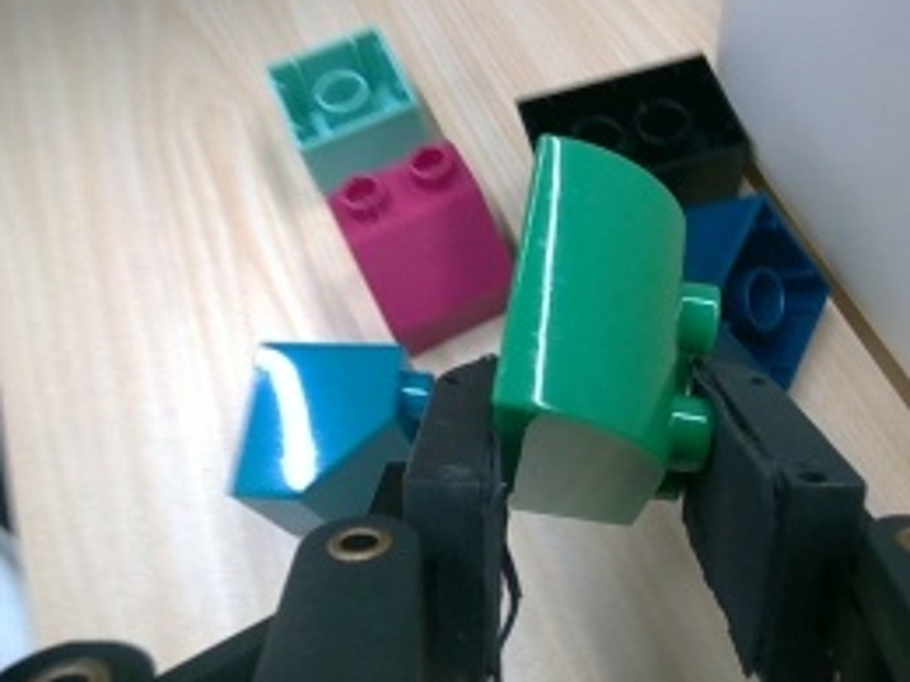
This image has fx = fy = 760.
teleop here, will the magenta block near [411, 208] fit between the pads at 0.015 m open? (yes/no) no
